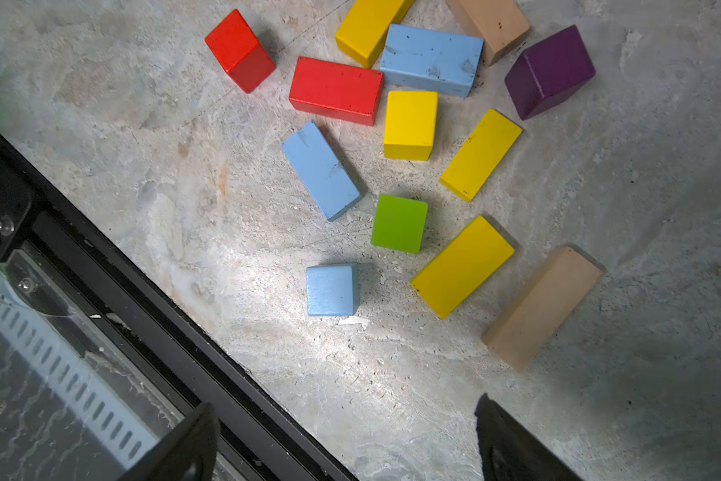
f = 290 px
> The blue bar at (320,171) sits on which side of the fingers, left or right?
Left.
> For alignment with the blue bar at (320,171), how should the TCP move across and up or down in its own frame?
Left 1.5 centimeters / up 4.6 centimeters.
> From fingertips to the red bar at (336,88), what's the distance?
18.5 centimeters.
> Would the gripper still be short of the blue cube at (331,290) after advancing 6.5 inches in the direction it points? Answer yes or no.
No.
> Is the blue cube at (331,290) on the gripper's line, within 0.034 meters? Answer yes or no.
Yes.
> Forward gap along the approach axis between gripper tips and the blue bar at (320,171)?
13.8 centimeters.
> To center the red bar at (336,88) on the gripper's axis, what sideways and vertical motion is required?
Left 0.5 centimeters / up 9.4 centimeters.
